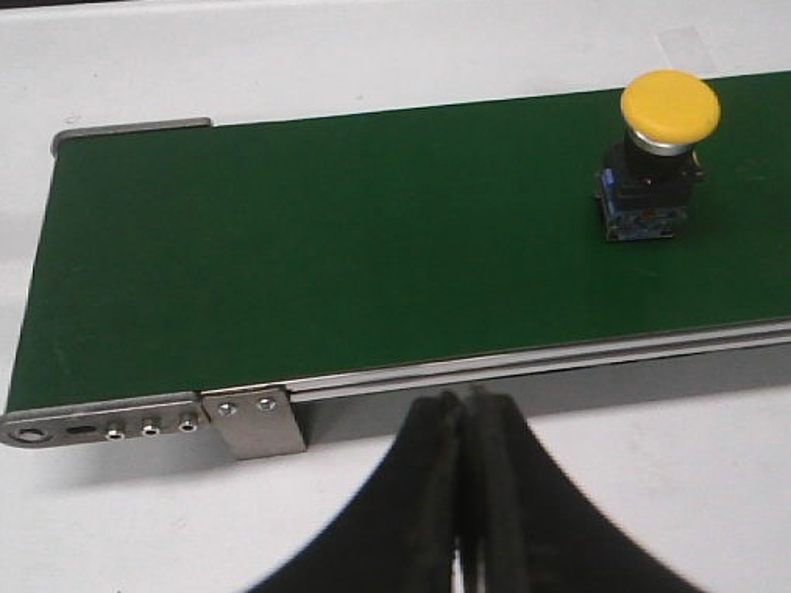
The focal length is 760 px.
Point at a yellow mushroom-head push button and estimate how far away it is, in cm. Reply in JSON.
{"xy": [649, 173], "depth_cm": 31.8}
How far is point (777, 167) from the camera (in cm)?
37.7
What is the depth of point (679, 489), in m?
0.36
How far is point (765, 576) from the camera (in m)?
0.34
